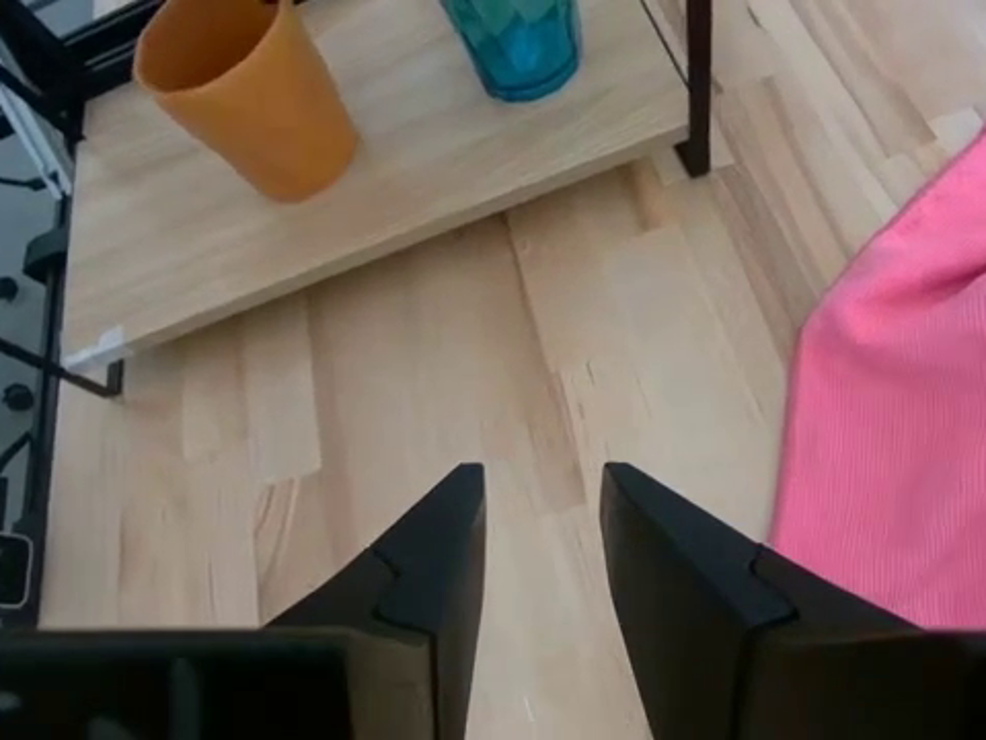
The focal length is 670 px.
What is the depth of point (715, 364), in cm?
33.6
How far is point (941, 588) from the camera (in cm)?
26.7
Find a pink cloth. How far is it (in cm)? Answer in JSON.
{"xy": [968, 473], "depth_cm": 26.5}
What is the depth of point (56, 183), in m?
0.546
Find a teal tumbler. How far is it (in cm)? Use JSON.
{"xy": [520, 33], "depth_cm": 34.1}
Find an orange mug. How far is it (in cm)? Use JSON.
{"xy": [237, 68], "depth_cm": 31.2}
